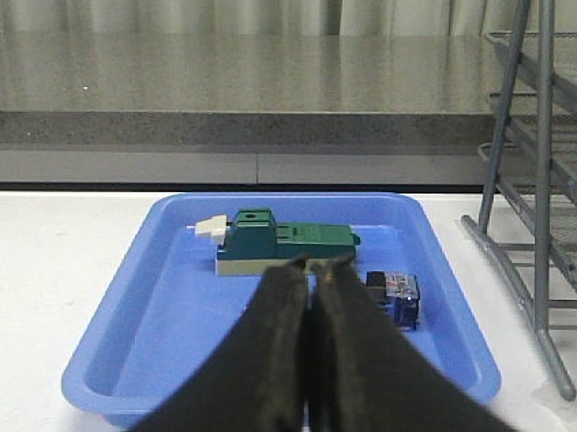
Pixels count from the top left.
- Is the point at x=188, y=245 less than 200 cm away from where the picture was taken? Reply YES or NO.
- YES
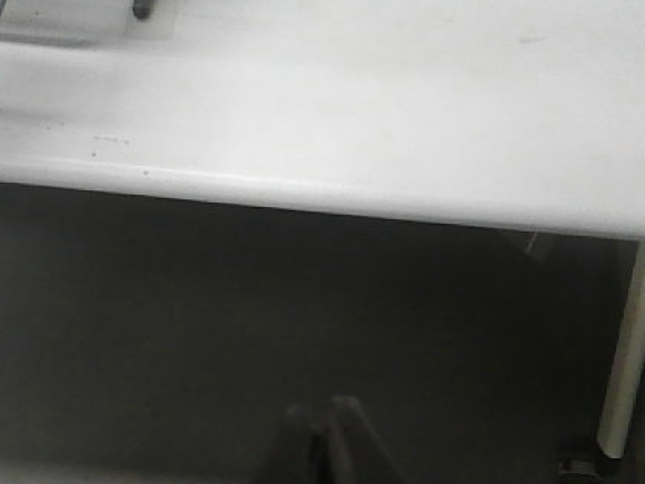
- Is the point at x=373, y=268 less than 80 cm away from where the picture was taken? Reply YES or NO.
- NO
